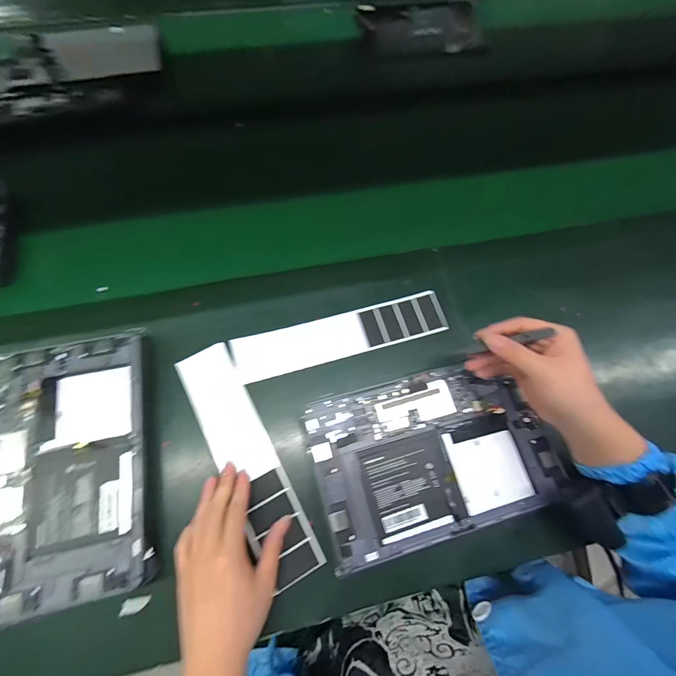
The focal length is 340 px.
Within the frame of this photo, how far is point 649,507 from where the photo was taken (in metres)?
0.304

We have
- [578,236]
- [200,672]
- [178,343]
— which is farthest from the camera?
[578,236]

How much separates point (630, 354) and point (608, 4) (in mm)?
1409

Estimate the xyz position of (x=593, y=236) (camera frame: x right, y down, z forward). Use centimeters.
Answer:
(44.6, -17.7, 59.0)

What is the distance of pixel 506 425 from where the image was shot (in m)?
0.381

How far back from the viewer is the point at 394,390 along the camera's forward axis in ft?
1.263

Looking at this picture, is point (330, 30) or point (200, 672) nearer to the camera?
point (200, 672)

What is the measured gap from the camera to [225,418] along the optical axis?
0.389 metres

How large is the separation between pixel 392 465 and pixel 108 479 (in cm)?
28.9

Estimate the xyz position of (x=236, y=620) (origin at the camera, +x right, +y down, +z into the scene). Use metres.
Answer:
(-0.085, 0.237, 0.283)

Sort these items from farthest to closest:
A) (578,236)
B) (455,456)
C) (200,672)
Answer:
(578,236) > (455,456) > (200,672)

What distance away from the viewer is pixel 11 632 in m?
0.324

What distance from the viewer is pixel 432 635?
0.304m

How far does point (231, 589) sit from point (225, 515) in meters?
0.060

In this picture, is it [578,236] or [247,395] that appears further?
[578,236]

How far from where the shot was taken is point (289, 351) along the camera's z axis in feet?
1.389

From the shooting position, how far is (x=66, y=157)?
550mm

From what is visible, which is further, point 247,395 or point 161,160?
point 161,160

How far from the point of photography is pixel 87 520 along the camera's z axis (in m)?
0.326

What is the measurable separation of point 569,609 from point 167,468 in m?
0.387

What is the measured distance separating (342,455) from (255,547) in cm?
12.8

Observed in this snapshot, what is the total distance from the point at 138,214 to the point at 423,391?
537 millimetres

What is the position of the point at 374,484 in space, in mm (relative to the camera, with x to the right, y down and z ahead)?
(38, 153, 352)
